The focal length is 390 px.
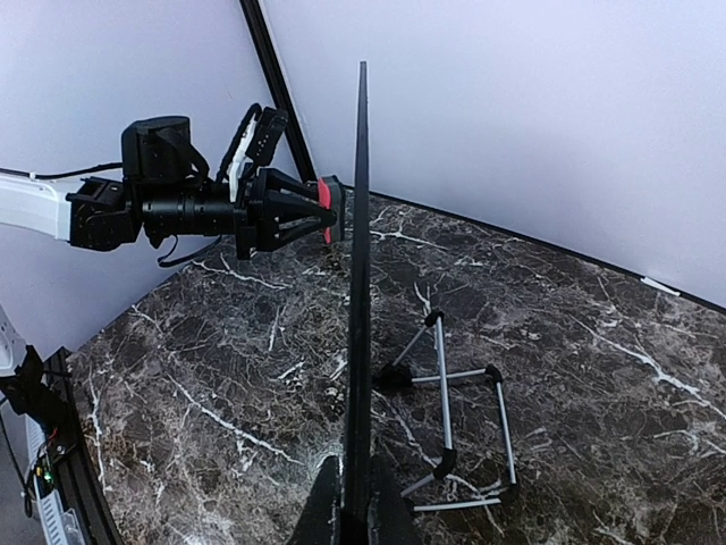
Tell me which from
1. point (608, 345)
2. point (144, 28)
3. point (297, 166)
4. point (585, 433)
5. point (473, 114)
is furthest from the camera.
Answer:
point (297, 166)

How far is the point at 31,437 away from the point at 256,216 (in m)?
0.600

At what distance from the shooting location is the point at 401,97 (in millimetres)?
628

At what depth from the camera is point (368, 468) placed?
7.6cm

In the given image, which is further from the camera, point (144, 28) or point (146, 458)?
point (144, 28)

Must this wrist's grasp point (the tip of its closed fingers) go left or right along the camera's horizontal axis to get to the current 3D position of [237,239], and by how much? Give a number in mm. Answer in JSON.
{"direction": "left", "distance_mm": 113}

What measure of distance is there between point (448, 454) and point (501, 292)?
246 mm

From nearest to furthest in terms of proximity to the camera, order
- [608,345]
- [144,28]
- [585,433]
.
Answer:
1. [585,433]
2. [608,345]
3. [144,28]

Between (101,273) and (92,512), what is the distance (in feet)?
1.626

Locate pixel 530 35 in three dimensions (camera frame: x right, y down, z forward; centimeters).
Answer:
(23.0, -30.8, 40.3)

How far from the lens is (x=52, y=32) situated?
0.468m

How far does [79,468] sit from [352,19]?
852mm

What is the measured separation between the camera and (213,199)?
1.219 feet

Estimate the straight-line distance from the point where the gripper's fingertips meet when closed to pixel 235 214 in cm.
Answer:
29.9

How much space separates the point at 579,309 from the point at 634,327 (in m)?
0.080

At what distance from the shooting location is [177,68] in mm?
675

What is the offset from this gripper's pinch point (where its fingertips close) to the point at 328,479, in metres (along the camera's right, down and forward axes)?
(-0.006, -0.006, -0.015)

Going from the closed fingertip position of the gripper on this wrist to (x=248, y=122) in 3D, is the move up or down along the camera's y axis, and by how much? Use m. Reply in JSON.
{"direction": "up", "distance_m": 0.192}

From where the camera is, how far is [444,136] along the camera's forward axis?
0.618 meters

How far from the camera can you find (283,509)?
1.147 feet

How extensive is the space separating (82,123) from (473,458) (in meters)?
0.828

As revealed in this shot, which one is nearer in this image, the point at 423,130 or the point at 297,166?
the point at 423,130

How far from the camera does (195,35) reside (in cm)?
67.0

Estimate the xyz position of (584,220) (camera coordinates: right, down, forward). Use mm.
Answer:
(347, -79, 508)

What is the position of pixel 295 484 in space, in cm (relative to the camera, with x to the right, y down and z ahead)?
(-6.1, 22.4, 37.0)

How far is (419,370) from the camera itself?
447 mm

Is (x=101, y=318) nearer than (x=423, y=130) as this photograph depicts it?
No
